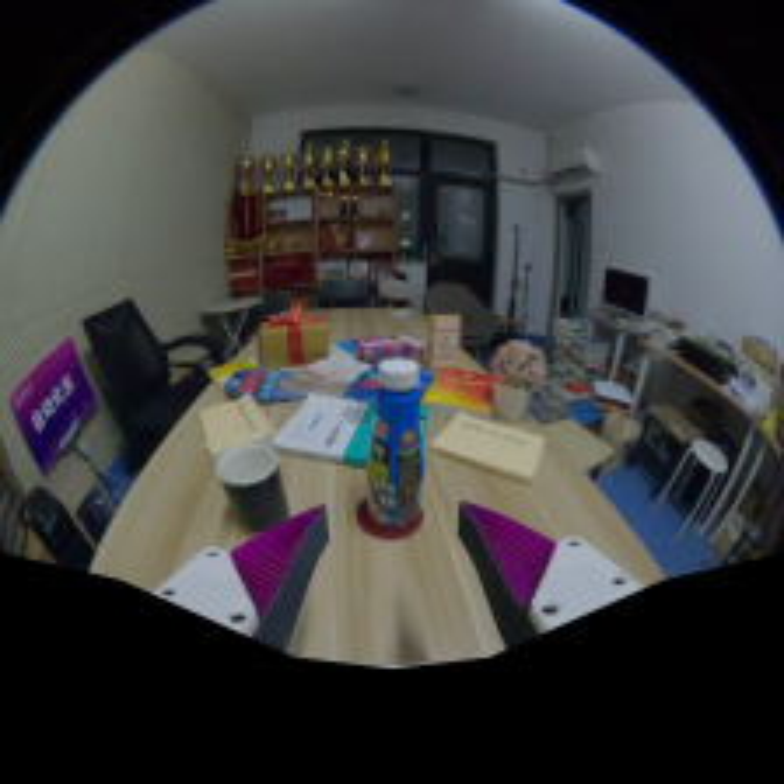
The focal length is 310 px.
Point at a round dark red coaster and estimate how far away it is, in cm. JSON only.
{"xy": [390, 533], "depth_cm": 35.7}
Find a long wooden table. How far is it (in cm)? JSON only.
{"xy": [386, 596], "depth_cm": 28.0}
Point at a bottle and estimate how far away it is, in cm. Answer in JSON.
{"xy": [397, 439], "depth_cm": 30.6}
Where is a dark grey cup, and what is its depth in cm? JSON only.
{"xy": [253, 484], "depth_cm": 31.3}
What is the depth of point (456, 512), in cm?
39.7
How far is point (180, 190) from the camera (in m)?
1.576
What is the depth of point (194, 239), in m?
2.044
